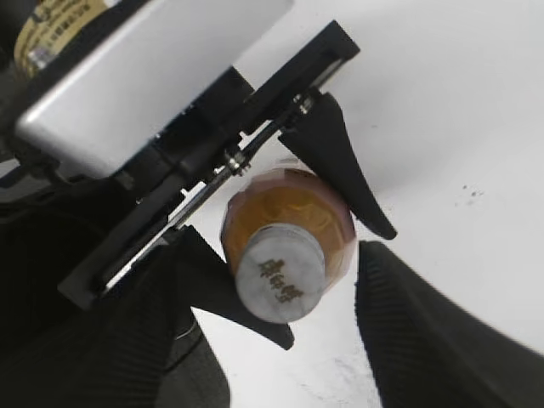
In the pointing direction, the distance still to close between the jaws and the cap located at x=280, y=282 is 1.4 cm.
